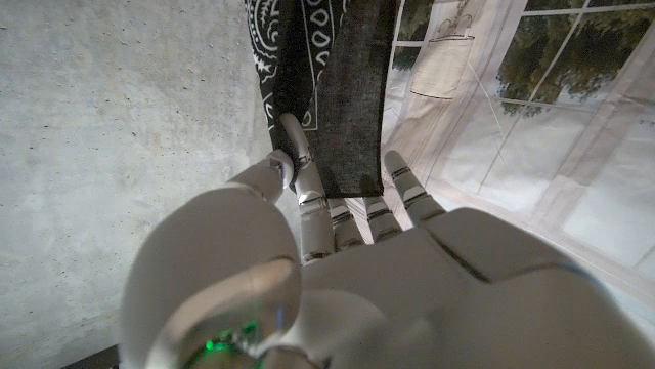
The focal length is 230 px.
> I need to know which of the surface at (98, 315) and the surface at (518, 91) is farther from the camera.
the surface at (98, 315)
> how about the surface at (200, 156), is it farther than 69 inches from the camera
no
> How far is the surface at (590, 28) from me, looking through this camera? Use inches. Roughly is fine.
13 inches
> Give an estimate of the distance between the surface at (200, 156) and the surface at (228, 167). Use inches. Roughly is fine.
4 inches
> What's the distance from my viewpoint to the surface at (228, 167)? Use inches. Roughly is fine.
35 inches
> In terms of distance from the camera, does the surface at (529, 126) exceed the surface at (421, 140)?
no
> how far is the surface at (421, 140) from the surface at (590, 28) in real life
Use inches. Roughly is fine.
11 inches
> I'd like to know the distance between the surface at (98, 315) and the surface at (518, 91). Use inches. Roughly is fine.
54 inches
